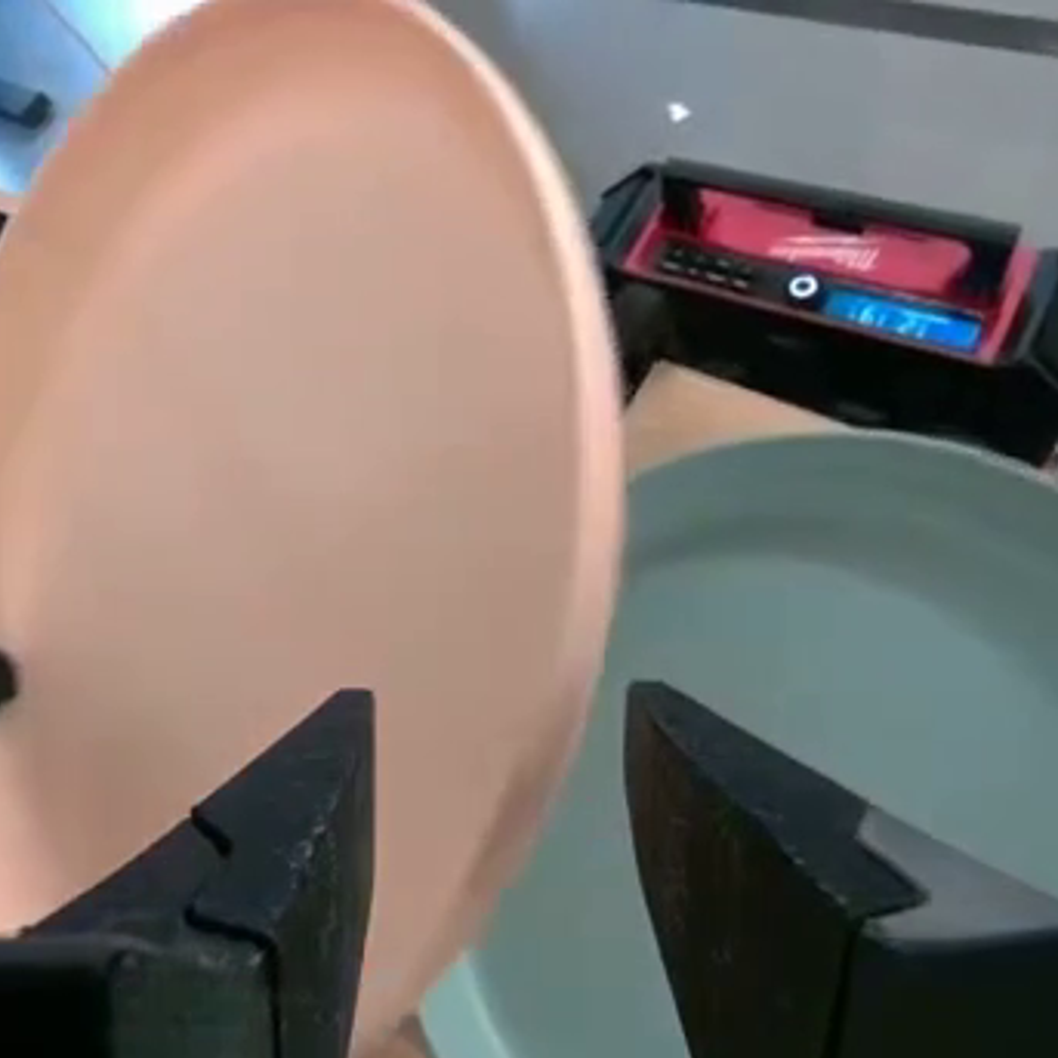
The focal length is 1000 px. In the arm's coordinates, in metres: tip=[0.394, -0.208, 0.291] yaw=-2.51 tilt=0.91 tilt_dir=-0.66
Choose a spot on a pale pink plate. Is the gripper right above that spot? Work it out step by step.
Pale pink plate: at (276, 495)
Where the gripper would land: (527, 755)
Offset right in the image: about -0.049 m
Offset up in the image: about 0.062 m
Image right, in the arm's axes = (cos(yaw), sin(yaw)) = (cos(-2.51), sin(-2.51)) = (-0.807, -0.590)
Image up, in the arm's axes = (-sin(yaw), cos(yaw)) = (0.590, -0.807)
Move = offset right * image right + offset up * image up = -0.049 * (-0.807, -0.590) + 0.062 * (0.590, -0.807) = (0.076, -0.021) m
Goal = tip + move = (0.394, -0.208) + (0.076, -0.021) = (0.470, -0.229) m
Length of the move = sqrt(0.076^2 + (-0.021)^2) = 0.079 m
Lined up (within 0.02 m)? 0.079 >= 0.02, so no
